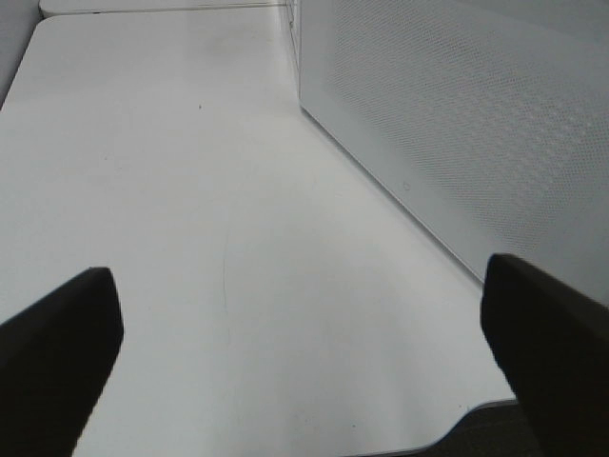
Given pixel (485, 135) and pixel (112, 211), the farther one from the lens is pixel (112, 211).
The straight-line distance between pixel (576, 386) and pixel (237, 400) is 11.8 inches.
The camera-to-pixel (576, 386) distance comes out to 3.4 inches.
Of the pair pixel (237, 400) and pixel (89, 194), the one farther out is pixel (89, 194).
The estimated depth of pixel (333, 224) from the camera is 17.7 inches.
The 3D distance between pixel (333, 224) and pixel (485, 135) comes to 6.6 inches.
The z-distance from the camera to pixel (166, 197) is 18.4 inches.
